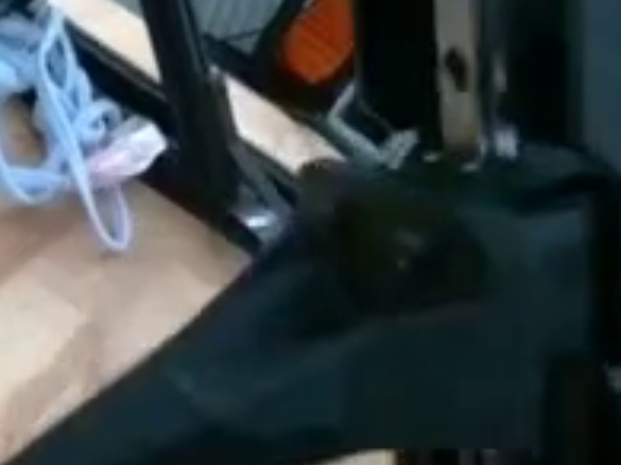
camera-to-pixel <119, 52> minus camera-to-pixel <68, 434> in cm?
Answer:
43.2 cm
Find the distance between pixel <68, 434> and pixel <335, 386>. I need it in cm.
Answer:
3.7 cm
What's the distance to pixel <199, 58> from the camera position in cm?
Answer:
51.3 cm
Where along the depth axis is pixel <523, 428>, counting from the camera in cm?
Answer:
13.5 cm
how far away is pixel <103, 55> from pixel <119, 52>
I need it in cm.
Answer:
1.0 cm
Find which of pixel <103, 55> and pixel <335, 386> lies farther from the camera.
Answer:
pixel <103, 55>
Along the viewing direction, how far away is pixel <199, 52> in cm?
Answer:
51.3 cm
